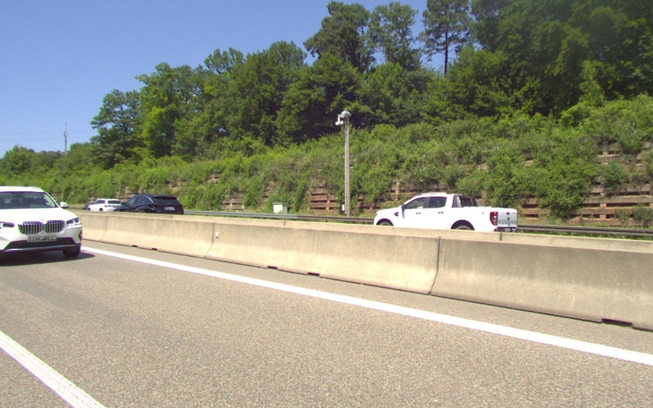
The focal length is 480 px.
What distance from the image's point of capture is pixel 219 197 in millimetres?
52423

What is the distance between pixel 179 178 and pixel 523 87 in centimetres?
4075

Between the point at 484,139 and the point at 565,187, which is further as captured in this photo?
the point at 484,139

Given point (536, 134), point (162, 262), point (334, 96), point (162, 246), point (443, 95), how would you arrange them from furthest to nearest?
point (334, 96) → point (443, 95) → point (536, 134) → point (162, 246) → point (162, 262)

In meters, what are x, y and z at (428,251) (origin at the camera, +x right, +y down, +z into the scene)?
(1.51, 0.68, 7.02)

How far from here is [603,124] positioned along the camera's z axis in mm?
27048

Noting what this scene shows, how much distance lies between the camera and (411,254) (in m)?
7.19

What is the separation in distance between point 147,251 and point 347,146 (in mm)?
30029

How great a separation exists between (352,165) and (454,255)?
33.5 meters

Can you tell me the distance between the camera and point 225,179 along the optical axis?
5279 centimetres

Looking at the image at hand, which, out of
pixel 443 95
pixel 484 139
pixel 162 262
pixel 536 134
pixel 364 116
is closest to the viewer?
pixel 162 262

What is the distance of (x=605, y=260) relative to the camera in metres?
5.30

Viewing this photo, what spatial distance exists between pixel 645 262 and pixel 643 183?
2354cm

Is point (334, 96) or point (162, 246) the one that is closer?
point (162, 246)

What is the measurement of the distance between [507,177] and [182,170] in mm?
42235

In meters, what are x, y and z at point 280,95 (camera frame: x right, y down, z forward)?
(-7.06, -16.37, 74.79)

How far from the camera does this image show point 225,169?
53390 millimetres

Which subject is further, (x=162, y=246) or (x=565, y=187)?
(x=565, y=187)

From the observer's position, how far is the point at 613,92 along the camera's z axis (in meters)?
41.4

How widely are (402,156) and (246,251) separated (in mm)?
27500

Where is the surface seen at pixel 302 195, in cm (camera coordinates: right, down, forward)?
(-211, -76, 4327)

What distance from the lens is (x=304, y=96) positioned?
62172 millimetres

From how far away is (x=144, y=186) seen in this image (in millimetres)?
65219
